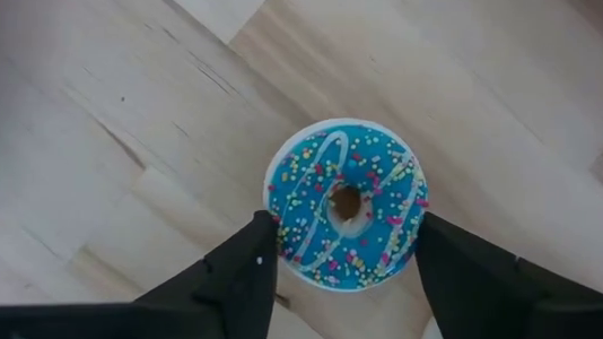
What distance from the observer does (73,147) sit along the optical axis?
110mm

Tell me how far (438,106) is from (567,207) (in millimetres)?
54

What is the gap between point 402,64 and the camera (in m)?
0.111

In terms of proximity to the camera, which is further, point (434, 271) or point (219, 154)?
point (219, 154)

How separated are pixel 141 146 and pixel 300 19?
6.1cm

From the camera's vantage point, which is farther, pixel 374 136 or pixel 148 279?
pixel 148 279

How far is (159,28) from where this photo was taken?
0.109 meters

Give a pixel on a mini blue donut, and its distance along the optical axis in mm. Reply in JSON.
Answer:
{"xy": [305, 206], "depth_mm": 95}

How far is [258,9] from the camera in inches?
4.30

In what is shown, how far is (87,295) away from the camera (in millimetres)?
112

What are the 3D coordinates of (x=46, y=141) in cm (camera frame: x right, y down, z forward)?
(-7.6, -0.8, 11.0)

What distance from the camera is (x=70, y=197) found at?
0.111 metres

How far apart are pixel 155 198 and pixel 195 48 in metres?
0.047

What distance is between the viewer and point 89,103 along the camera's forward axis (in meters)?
0.109

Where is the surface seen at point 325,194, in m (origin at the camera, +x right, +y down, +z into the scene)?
(0.006, 0.007, 0.095)

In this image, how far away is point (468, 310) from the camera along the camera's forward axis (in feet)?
0.249

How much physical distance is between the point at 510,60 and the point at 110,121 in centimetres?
12.5
